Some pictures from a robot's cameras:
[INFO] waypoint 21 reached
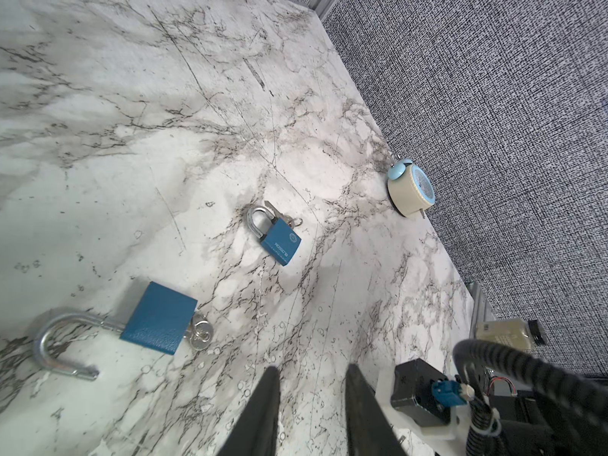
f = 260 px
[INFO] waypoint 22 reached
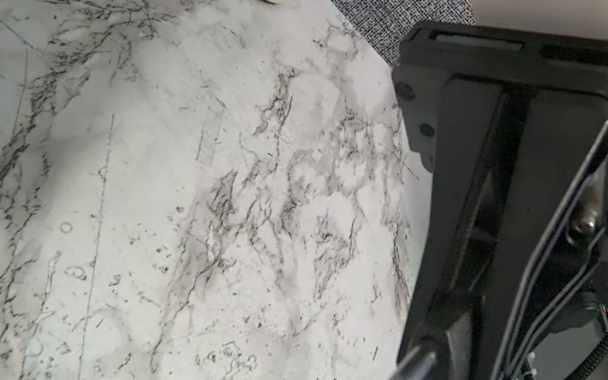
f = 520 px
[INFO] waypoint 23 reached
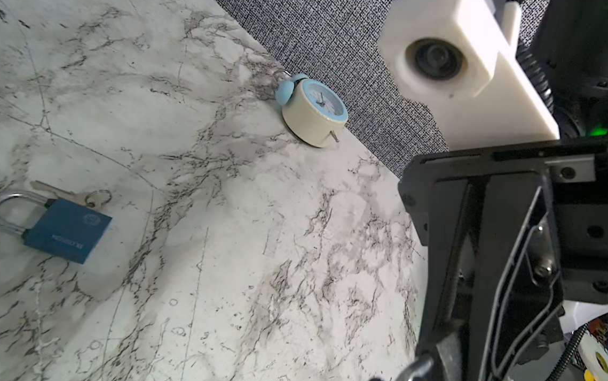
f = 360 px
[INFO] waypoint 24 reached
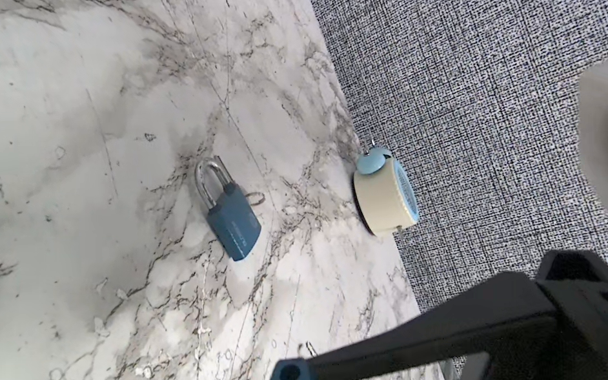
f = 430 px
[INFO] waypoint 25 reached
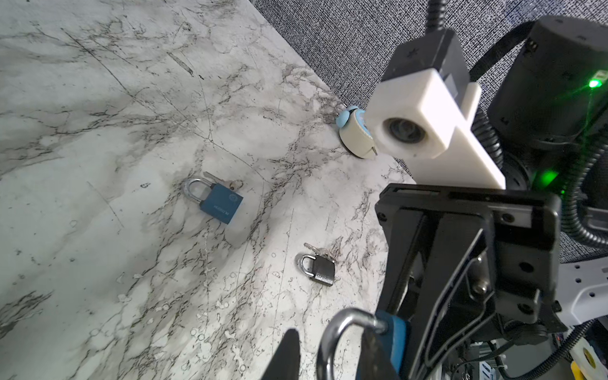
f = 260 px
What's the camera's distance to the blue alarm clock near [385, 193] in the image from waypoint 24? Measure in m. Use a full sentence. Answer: The distance between the camera and the blue alarm clock near [385, 193] in the image from waypoint 24 comes out to 0.532 metres.
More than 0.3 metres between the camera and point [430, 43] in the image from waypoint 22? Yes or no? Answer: No
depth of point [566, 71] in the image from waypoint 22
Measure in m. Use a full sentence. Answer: As far as I can tell, point [566, 71] in the image from waypoint 22 is 0.135 metres from the camera.
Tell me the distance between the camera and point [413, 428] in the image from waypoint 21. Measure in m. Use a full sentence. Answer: The range from the camera to point [413, 428] in the image from waypoint 21 is 0.179 metres.
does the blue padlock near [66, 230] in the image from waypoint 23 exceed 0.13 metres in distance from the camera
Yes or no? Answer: Yes
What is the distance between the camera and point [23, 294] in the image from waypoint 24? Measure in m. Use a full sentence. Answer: The photo places point [23, 294] in the image from waypoint 24 at a depth of 0.147 metres.
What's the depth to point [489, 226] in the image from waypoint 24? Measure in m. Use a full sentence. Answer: Along the camera's viewing axis, point [489, 226] in the image from waypoint 24 is 0.695 metres out.
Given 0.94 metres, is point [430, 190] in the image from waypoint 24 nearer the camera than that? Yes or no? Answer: Yes
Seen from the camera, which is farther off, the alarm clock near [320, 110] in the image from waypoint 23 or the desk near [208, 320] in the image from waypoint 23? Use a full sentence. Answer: Of the pair the alarm clock near [320, 110] in the image from waypoint 23 and the desk near [208, 320] in the image from waypoint 23, the one farther out is the alarm clock.
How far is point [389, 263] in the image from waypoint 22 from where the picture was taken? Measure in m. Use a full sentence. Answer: The photo places point [389, 263] in the image from waypoint 22 at a depth of 0.451 metres.
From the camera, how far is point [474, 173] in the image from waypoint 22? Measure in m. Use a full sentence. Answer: Point [474, 173] in the image from waypoint 22 appears at a camera distance of 0.139 metres.
